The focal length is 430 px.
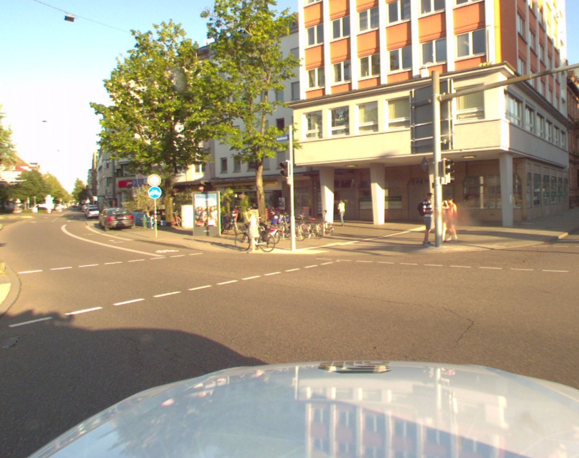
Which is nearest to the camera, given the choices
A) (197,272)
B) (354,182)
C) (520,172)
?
(197,272)

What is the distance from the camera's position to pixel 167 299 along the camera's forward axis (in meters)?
7.69

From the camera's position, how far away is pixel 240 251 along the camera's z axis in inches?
622

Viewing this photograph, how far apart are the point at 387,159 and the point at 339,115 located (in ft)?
13.8

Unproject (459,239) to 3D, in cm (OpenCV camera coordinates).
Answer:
(699, 41, 1700)

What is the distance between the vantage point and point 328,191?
3067 cm

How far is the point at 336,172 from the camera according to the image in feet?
111

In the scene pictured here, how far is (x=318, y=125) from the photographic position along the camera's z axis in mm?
29042

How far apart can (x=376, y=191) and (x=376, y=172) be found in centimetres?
127

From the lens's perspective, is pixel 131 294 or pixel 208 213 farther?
pixel 208 213

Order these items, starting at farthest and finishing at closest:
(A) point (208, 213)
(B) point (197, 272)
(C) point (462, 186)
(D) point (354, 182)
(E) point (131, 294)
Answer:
1. (D) point (354, 182)
2. (C) point (462, 186)
3. (A) point (208, 213)
4. (B) point (197, 272)
5. (E) point (131, 294)

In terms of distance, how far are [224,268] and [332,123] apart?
21198mm

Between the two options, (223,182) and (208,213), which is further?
(223,182)

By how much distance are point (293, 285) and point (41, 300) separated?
14.1ft

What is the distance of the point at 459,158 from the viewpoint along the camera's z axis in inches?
1017

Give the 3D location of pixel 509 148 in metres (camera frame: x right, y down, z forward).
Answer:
(11.65, -4.16, 21.32)

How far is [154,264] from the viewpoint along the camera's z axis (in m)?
13.2

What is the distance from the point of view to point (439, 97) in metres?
14.6

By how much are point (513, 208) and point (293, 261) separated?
16.2 meters

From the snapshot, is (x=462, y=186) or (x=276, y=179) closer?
(x=462, y=186)

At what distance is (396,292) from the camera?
24.2 ft

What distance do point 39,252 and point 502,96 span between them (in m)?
21.5

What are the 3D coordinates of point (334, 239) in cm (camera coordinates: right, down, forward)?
(216, 45, 1998)
